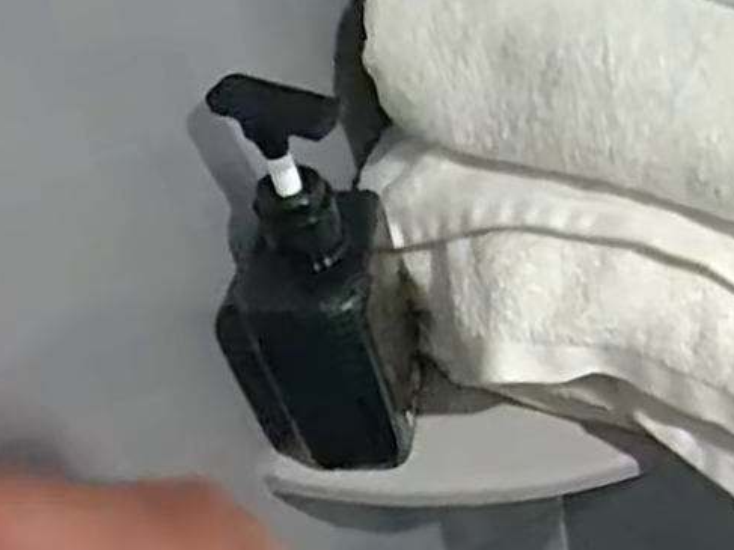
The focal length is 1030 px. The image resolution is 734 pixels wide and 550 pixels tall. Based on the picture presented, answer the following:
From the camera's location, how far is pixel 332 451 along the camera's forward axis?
45.3 cm

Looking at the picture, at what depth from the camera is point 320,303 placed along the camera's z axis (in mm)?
412

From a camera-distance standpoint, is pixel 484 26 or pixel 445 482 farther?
pixel 445 482

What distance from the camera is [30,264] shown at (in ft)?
1.255

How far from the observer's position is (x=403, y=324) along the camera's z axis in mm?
457

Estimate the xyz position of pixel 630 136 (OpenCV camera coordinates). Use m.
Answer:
(0.099, -0.053, 0.379)

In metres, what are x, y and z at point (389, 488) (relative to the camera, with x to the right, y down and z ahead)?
(0.010, 0.095, 0.457)

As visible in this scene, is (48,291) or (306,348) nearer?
(48,291)

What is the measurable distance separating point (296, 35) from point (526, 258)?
13.4cm

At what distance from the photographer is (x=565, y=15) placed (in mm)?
393

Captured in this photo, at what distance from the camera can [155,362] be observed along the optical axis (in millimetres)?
399

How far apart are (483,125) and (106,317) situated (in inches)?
6.27

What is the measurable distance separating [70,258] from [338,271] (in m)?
0.094

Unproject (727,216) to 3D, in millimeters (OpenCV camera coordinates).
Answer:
(135, -23, 372)

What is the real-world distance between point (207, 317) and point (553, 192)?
0.475ft

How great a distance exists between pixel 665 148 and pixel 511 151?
0.064m

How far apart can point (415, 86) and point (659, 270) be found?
0.123 metres

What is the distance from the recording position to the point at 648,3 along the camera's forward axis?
0.387 m

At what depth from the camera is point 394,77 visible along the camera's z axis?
1.385 ft

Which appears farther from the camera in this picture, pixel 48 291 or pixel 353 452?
pixel 353 452

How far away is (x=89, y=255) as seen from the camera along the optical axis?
38.9 cm
